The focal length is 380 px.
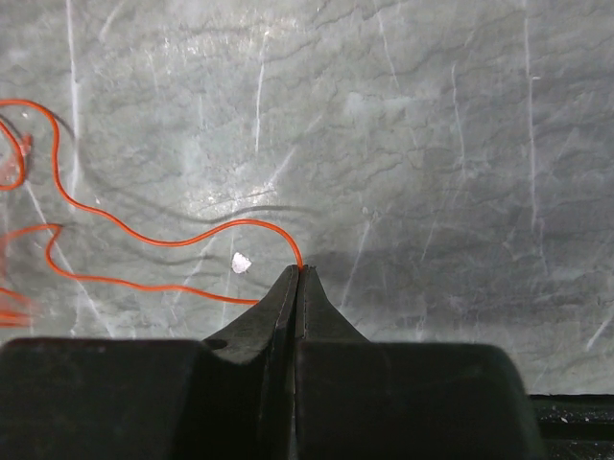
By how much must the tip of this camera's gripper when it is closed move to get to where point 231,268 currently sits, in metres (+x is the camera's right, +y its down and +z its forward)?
(-0.031, -0.001, 0.016)

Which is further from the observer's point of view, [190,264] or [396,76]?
[190,264]

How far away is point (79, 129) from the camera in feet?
0.504

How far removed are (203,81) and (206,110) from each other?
10mm

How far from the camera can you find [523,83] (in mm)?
121

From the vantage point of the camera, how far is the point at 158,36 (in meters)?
0.135

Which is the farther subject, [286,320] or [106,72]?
[106,72]

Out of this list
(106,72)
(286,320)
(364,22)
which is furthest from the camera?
(106,72)

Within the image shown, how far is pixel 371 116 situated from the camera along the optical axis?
133 mm

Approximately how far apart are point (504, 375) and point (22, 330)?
0.248 m

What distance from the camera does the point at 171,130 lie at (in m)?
0.147

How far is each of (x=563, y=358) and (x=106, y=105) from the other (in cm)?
21.2

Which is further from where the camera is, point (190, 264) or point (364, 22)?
point (190, 264)

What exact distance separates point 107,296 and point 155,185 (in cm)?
6.8

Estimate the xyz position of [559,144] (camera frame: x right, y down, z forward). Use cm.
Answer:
(8.2, -2.8, 12.5)

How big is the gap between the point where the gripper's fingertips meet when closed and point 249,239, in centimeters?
2.7

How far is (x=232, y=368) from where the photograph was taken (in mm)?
42

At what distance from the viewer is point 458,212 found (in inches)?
5.49

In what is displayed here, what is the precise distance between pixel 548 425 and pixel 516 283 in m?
0.071

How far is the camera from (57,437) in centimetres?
2.9

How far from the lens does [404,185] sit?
139 millimetres

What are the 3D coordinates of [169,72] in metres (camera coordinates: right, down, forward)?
(-0.054, -0.058, 0.139)

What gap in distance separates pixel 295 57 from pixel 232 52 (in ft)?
0.075

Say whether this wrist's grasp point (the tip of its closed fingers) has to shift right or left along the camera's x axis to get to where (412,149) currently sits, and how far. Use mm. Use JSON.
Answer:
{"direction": "right", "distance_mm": 40}

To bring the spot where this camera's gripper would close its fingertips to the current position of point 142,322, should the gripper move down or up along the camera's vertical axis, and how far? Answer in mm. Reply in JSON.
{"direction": "down", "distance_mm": 28}

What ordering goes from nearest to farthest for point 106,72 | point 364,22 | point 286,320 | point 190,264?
point 286,320, point 364,22, point 106,72, point 190,264

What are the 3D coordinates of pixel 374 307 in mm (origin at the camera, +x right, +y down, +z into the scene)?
(25, 34, 160)
